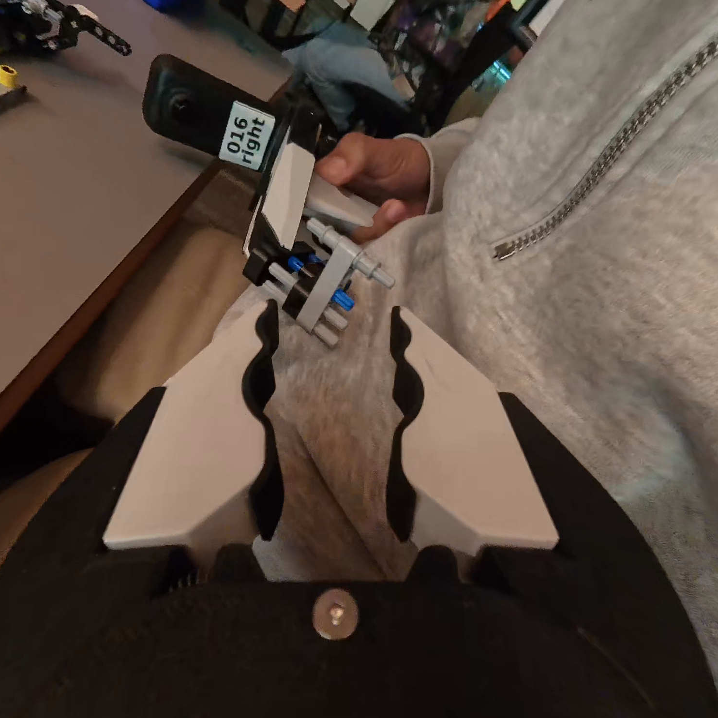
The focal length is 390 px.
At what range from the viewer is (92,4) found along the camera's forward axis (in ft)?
1.05

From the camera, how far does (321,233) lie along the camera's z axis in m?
0.15

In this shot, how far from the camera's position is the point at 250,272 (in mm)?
155

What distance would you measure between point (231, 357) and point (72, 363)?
0.16m

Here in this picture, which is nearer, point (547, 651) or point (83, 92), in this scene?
point (547, 651)

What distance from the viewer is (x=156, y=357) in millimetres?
214

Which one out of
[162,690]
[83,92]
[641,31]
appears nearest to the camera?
[162,690]

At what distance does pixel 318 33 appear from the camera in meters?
1.66

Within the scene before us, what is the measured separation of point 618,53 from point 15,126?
285 millimetres

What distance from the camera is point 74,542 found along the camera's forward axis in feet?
0.20

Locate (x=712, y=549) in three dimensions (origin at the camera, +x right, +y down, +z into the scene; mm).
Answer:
(84, 45, 99)

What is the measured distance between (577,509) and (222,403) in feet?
0.24

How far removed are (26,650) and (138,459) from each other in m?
0.03

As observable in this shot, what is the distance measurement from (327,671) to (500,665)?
0.067 feet

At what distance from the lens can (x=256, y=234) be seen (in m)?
0.17

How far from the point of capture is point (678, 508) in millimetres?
104

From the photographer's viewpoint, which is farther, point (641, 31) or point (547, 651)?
point (641, 31)

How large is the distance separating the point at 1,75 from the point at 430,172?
0.844 ft

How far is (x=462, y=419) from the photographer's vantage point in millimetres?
87

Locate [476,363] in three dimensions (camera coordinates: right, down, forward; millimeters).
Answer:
(44, 1, 150)

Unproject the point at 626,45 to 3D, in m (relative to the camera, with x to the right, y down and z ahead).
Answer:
(0.086, -0.102, 0.127)

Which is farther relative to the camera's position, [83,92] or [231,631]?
[83,92]

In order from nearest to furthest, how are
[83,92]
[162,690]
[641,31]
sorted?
1. [162,690]
2. [641,31]
3. [83,92]
